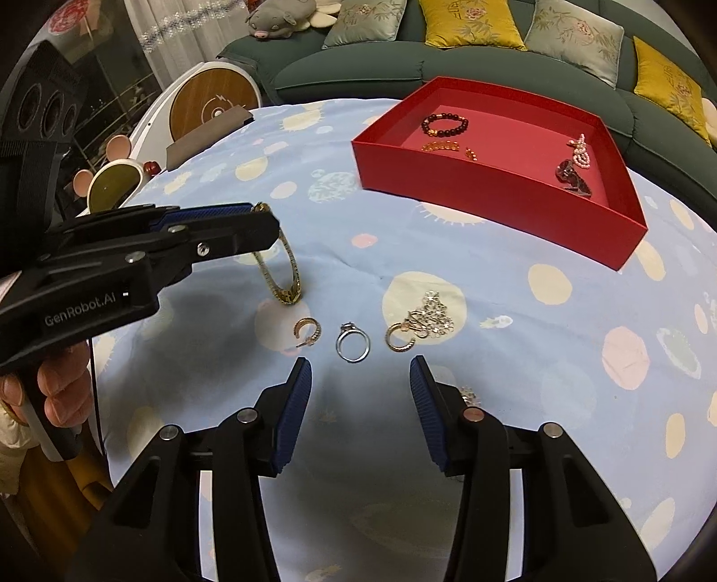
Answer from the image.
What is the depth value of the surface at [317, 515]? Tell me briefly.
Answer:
Looks like 10.9 centimeters.
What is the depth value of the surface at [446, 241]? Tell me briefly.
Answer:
Looks like 19.0 centimeters.
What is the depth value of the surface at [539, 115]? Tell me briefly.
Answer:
Looks like 25.4 centimeters.
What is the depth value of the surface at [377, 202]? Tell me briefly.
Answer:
Looks like 22.8 centimeters.
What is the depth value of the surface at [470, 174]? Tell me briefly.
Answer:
Looks like 17.0 centimeters.
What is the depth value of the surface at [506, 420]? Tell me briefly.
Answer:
Looks like 11.9 centimeters.
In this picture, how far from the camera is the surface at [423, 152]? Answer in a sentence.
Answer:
The camera is 17.6 centimeters from the surface at [423, 152].
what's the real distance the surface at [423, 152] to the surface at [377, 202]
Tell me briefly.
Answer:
Around 6.5 centimeters, point to point.
